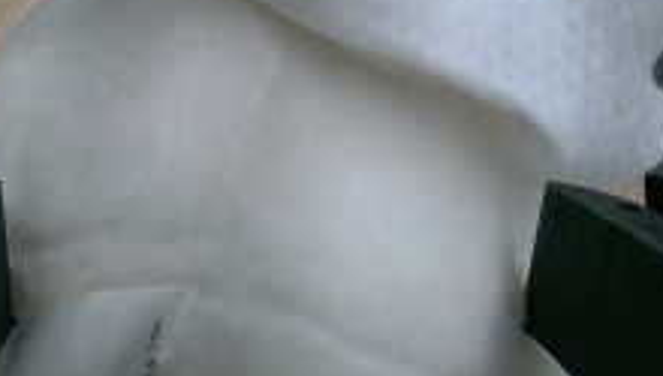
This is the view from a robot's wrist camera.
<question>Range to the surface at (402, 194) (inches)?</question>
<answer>4.4in</answer>
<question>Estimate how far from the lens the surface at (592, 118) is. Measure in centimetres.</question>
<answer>11.7cm</answer>
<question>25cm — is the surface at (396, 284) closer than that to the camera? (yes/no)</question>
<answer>yes</answer>
